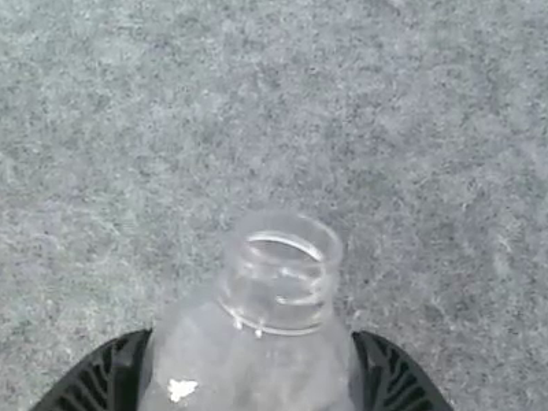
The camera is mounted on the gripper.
What's the distance to the surface at <174, 274> from the camera position?
about 21.6 cm

Are the camera and the surface at <530, 176> separated by more than 40 cm? Write 1 for yes and 0 for no.
0

Work out how far the surface at <207, 270> is from the surface at <174, 274>.
about 1.2 cm

Need to know if the surface at <214, 19> is further from the camera than the surface at <207, 270>. Write 1 for yes and 0 for no.
1

How far back from the lens is the surface at <10, 341>?
about 21.0 cm

What depth does the camera see the surface at <202, 166> at?
about 23.1 cm

What's the depth to the surface at <8, 245>?
about 22.3 cm

